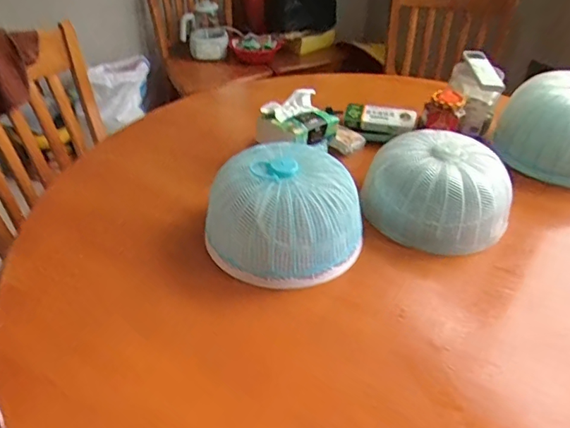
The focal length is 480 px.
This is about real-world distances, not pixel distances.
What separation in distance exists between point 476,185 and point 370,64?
151.0 cm

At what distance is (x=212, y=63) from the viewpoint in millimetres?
2062

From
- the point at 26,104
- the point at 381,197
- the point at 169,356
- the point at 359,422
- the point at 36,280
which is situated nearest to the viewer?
the point at 359,422

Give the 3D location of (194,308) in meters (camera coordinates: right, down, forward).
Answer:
(-0.124, 0.130, 0.653)

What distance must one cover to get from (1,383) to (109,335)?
0.417 ft

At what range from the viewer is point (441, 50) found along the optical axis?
4.989 feet

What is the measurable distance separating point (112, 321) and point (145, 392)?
120mm

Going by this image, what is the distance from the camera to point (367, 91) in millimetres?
1252

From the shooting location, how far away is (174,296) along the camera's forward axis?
673 mm

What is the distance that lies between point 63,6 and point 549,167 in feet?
6.469

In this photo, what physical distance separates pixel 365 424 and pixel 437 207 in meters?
0.349

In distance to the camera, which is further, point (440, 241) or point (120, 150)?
point (120, 150)

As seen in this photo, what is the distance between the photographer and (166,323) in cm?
63.6

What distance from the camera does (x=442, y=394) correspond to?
56.9cm

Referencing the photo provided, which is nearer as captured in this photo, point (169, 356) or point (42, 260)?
point (169, 356)

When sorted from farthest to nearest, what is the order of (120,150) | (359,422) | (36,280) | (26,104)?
1. (26,104)
2. (120,150)
3. (36,280)
4. (359,422)

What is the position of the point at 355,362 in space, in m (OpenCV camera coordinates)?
(0.087, 0.184, 0.591)

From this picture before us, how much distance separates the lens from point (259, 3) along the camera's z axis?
6.905ft

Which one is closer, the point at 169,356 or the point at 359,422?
the point at 359,422

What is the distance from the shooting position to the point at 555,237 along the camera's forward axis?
0.887m

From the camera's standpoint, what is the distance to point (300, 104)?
2.982 feet

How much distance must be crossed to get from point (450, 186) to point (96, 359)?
0.548 m

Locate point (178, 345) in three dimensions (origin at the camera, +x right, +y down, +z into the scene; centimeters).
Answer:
(-13.7, 16.7, 61.1)
